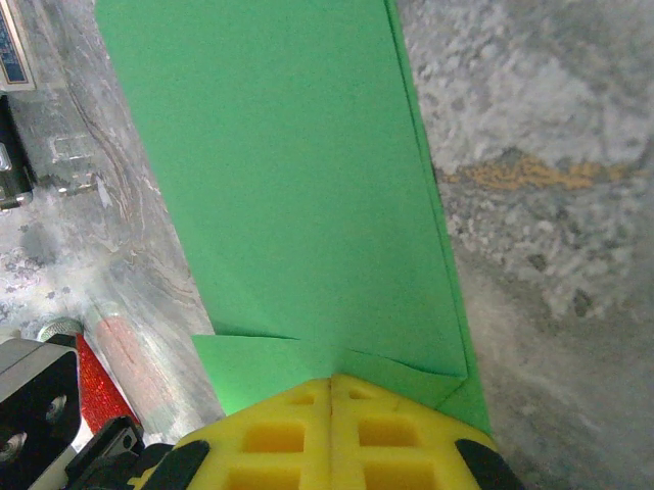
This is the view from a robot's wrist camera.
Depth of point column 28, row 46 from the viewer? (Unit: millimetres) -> Around 231 mm.
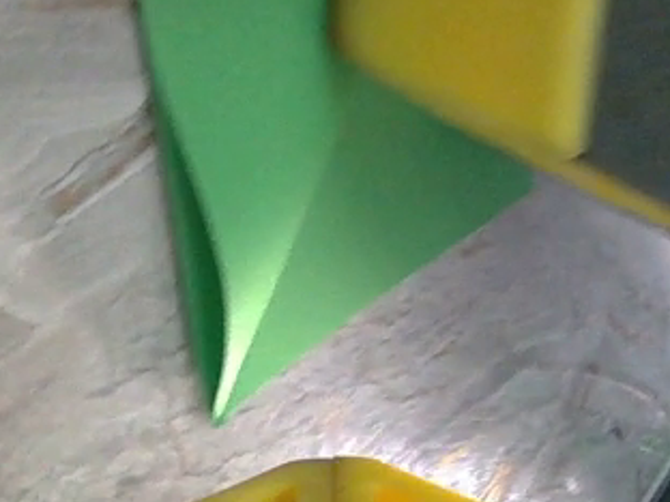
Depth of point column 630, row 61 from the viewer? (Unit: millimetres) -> Around 100 mm.
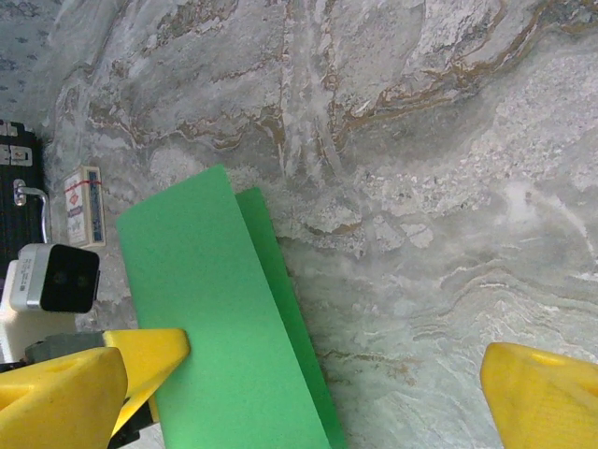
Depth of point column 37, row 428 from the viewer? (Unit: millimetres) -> Around 65 mm.
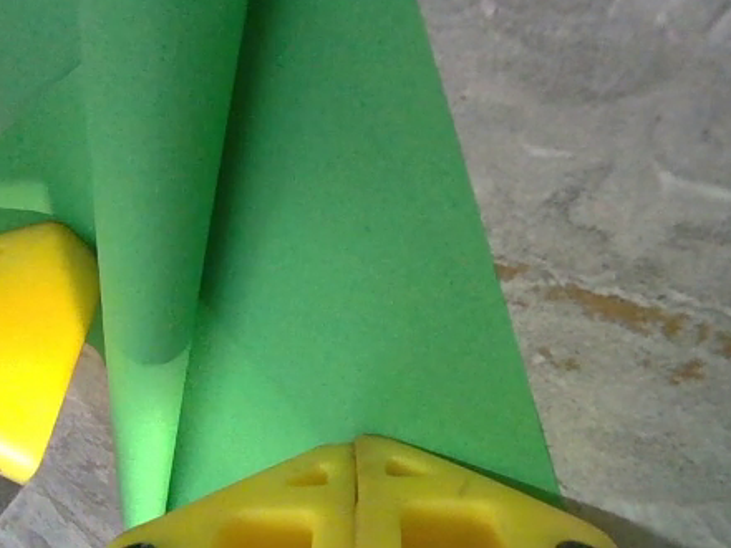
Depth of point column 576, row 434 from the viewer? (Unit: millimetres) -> Around 71 mm.
